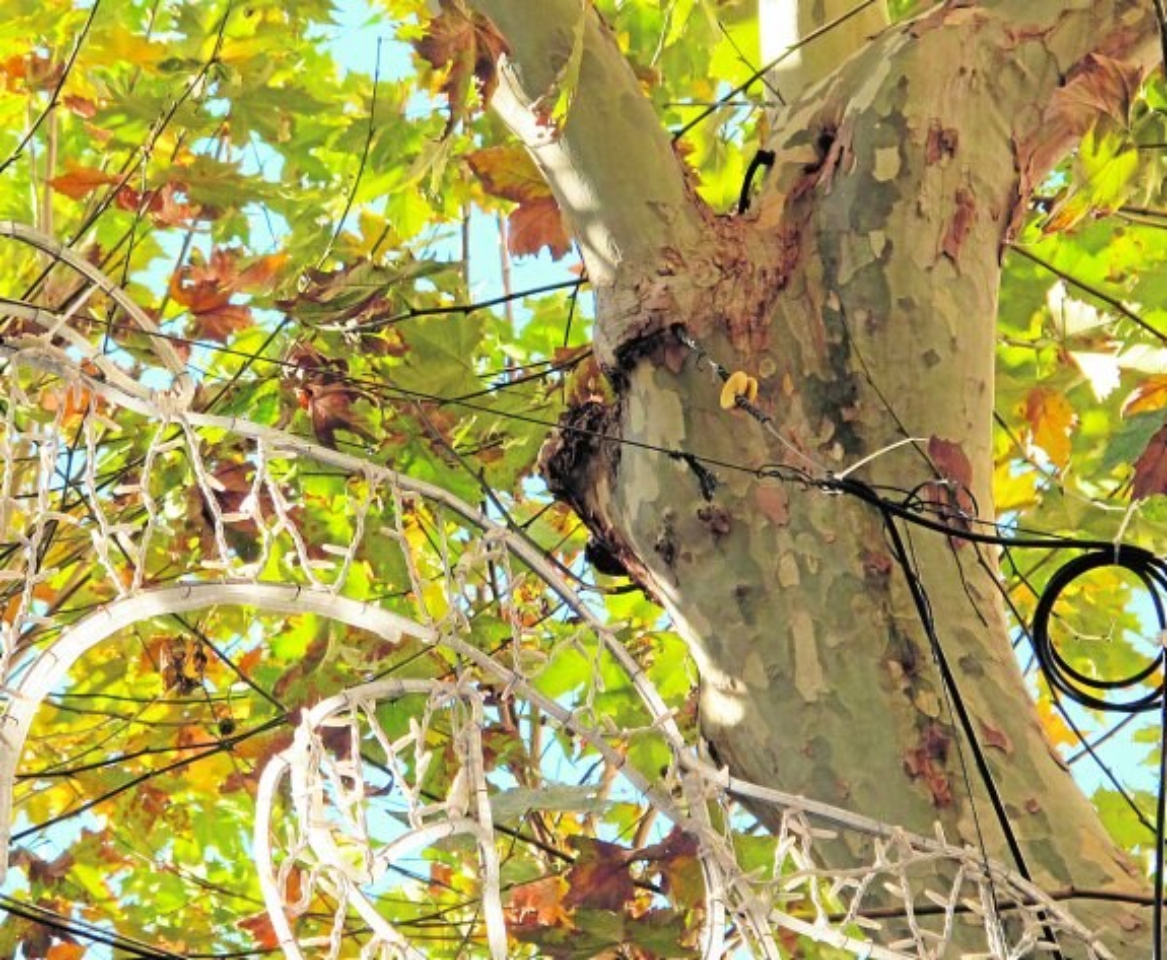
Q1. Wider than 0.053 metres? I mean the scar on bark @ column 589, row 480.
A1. Yes

